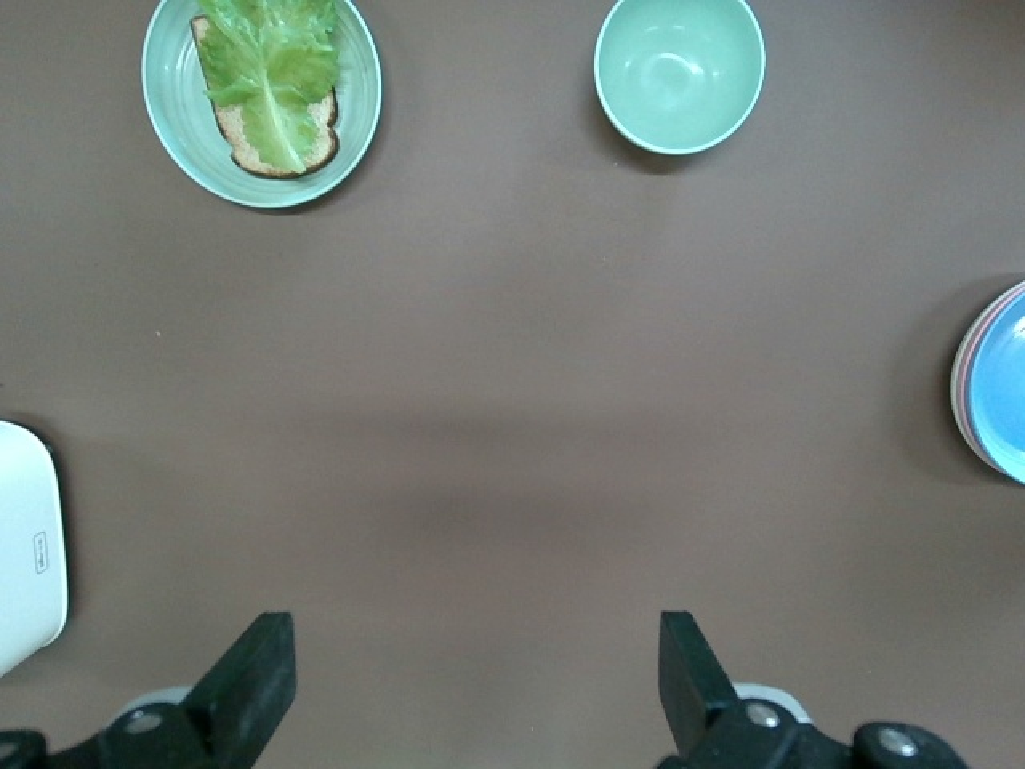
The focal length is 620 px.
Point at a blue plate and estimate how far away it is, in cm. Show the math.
Location: (998, 369)
Opposite edges: (996, 316), (996, 465)
Apparent size = 465 - 316 = 149 px
Physical size ≈ 13.5 cm
Depth = focal length · physical size / apparent size = 620 · 13.5 / 149 = 56.2 cm
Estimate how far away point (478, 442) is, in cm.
59.1
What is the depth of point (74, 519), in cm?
60.6
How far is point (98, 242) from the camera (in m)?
0.560
